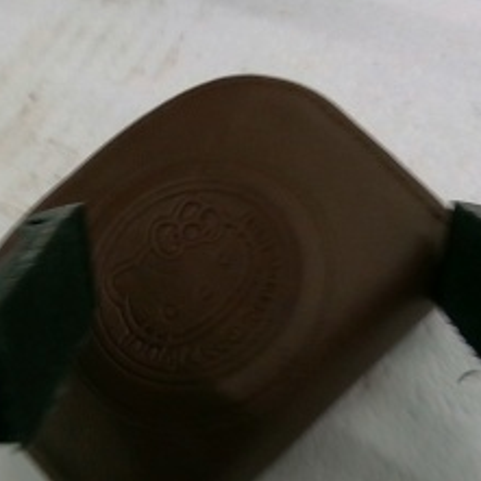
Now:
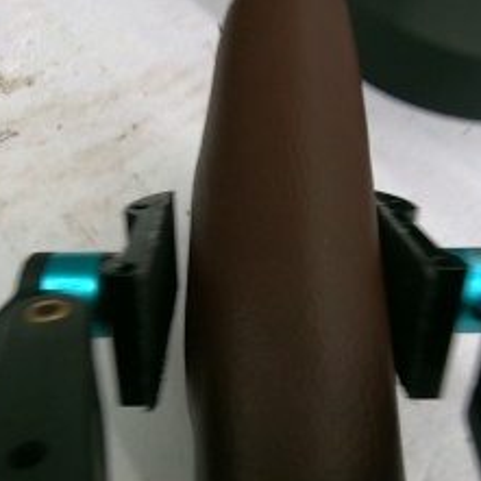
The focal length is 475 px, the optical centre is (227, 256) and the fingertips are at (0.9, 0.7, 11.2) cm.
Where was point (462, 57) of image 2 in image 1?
out of view
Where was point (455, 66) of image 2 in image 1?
out of view
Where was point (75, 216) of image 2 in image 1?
[7, 203]
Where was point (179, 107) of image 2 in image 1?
[68, 58]
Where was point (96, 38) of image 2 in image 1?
out of view
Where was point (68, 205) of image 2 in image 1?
out of view
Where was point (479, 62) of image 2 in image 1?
out of view
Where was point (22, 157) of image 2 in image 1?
out of view
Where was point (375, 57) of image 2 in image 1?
out of view
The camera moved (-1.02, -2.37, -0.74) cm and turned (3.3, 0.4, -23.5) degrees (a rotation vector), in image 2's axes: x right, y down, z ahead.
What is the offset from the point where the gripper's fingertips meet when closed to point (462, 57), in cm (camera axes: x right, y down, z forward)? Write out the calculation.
Same point in image 1: out of view, so can't triangulate
Depth by eye: about 17.6 cm
Right of the camera = (x - centre x) * depth / focal length = (462 - 227) * 17.6 / 475 = 8.7 cm
Down from the camera = (y - centre y) * depth / focal length = (57 - 256) * 17.6 / 475 = -7.4 cm
Offset = (right, down, depth) - fingertips = (8.7, -7.4, 17.6) - (0.9, 0.7, 11.2) = (7.8, -8.1, 6.4) cm
Between the fingers? no
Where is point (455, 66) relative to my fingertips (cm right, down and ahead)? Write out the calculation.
Same point in image 1: out of view, so can't triangulate
Depth by eye: about 17.9 cm
Right of the camera = (x - centre x) * depth / focal length = (455 - 227) * 17.9 / 475 = 8.6 cm
Down from the camera = (y - centre y) * depth / focal length = (66 - 256) * 17.9 / 475 = -7.2 cm
Offset = (right, down, depth) - fingertips = (8.6, -7.2, 17.9) - (0.9, 0.7, 11.2) = (7.7, -7.9, 6.7) cm
Between the fingers? no
